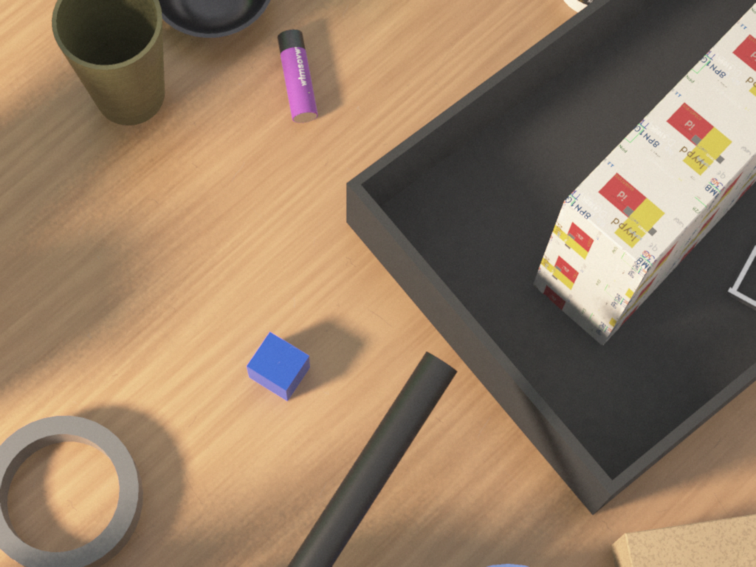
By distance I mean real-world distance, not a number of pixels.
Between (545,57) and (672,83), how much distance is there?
111 millimetres

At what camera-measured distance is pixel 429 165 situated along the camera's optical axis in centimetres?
108.0

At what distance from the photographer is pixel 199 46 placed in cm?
111.9

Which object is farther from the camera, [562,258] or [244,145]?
[244,145]

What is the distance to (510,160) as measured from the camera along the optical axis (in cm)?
109.3

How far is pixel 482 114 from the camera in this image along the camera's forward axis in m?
1.066

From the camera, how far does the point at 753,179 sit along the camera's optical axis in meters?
1.058

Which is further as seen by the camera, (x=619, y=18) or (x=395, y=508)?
(x=619, y=18)

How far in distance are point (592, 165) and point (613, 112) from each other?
0.044 metres

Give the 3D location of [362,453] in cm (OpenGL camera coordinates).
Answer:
(-0.9, -9.8, -90.2)

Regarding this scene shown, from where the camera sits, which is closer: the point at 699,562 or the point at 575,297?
the point at 699,562

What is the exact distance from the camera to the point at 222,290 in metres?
1.063

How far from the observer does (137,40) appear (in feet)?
3.540

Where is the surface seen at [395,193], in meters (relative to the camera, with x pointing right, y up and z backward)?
(0.012, 0.062, -1.079)

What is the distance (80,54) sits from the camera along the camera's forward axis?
1054 millimetres

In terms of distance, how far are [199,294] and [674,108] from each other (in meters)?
0.345

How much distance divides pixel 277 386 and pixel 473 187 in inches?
7.91
